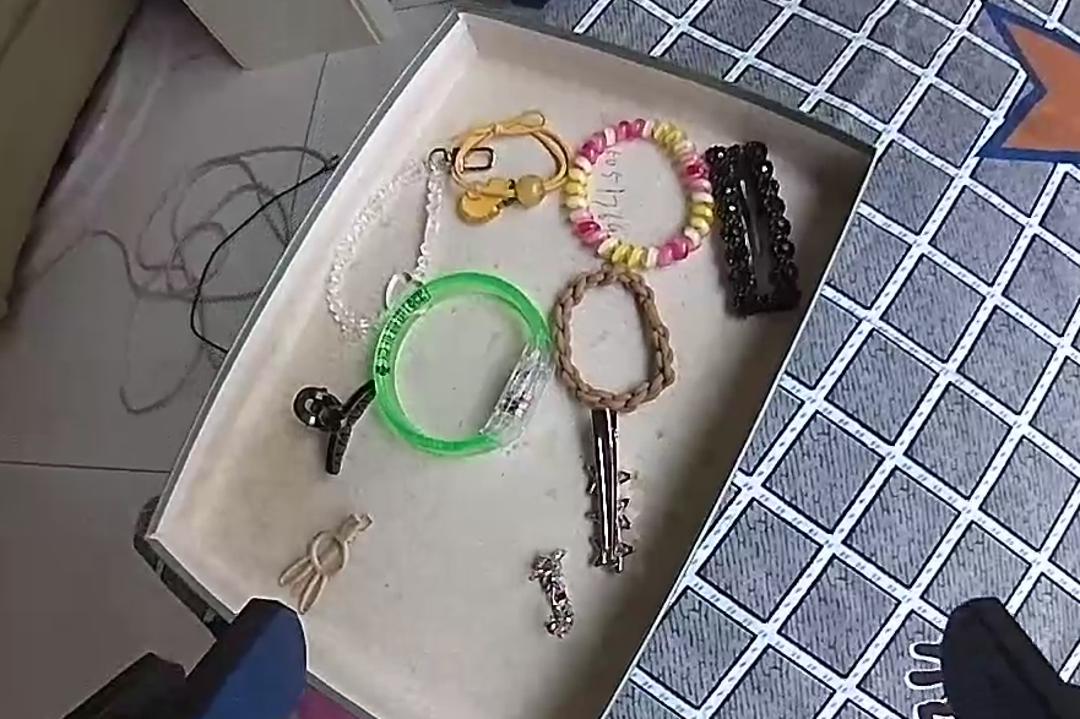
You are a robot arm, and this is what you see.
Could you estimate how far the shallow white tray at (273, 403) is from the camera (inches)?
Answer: 12.9 inches
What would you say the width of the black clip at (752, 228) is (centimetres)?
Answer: 3.2 centimetres
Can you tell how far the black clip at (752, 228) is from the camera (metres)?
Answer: 0.312 metres
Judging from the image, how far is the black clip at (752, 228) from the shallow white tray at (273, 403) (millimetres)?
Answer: 231 millimetres
